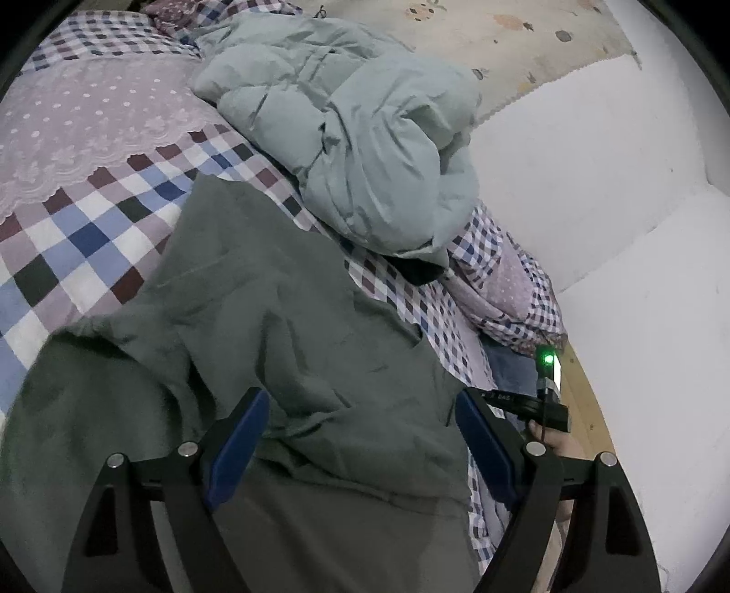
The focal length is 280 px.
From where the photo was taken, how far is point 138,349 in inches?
3.91

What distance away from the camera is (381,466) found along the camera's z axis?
0.188 m

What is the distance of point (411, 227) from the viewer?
336 mm

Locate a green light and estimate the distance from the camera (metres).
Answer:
(548, 361), 0.320 metres

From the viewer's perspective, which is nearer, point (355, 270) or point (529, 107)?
point (355, 270)

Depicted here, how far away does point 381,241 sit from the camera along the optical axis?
34.5 centimetres

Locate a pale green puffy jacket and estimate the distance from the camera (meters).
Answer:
(365, 150), 0.294 meters

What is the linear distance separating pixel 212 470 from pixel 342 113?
39.3 centimetres

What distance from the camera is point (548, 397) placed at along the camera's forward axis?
0.976ft

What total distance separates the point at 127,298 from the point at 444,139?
1.405ft

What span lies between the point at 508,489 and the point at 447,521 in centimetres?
27.6

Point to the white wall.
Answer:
[593,182]

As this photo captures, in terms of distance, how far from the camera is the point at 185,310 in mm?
130

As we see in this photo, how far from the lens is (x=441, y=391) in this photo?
40.7 cm

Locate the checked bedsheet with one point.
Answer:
(87, 237)

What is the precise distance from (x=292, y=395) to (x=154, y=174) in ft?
0.710

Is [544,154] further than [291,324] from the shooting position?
Yes

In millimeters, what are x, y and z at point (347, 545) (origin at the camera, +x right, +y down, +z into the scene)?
(-8, 151, 139)

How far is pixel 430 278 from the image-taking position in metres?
0.527

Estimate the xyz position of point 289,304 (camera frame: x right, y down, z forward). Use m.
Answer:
(-0.059, -0.010, 0.232)

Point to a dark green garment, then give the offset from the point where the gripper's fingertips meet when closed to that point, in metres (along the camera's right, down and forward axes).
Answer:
(274,347), offset (-0.047, -0.018, 0.020)

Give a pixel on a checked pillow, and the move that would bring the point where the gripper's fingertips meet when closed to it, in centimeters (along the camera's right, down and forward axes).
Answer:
[511, 292], offset (48.8, -11.3, 67.4)

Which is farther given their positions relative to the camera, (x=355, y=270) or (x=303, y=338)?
(x=355, y=270)
